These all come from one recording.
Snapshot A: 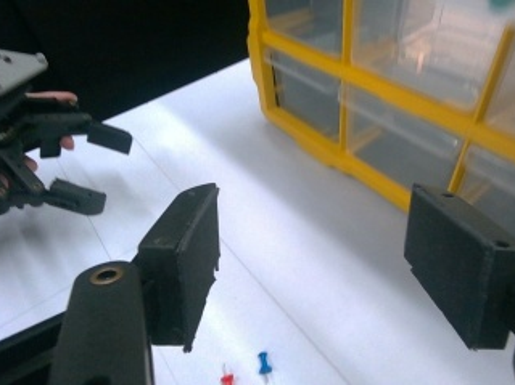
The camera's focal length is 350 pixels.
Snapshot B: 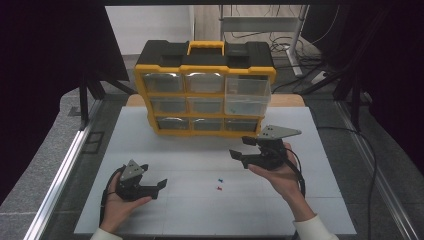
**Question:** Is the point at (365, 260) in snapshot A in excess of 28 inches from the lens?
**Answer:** No.

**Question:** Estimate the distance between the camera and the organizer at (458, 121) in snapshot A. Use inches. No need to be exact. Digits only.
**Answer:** 9

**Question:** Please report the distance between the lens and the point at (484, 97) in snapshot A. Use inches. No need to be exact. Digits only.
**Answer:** 8

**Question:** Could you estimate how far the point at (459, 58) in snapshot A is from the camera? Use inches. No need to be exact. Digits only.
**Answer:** 9

